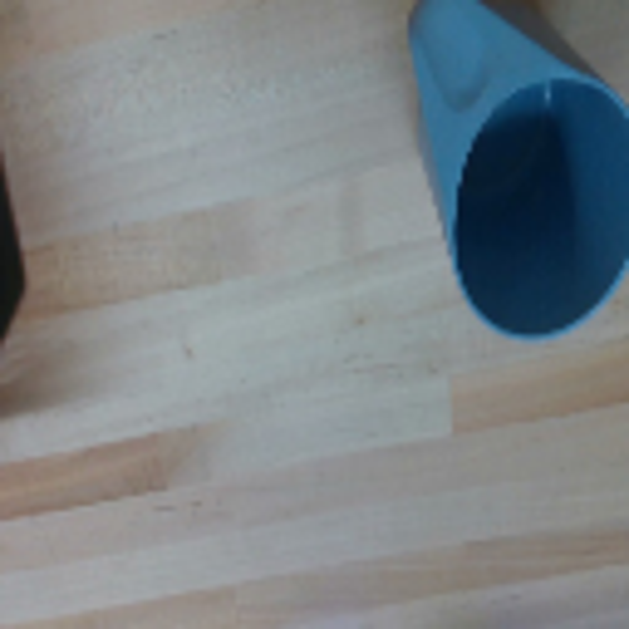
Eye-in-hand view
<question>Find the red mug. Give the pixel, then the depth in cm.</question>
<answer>no red mug visible</answer>
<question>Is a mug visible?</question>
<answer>yep</answer>
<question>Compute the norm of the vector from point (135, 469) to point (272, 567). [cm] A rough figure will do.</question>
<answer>11</answer>
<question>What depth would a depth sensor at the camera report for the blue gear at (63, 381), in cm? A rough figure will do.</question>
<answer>no blue gear in view</answer>
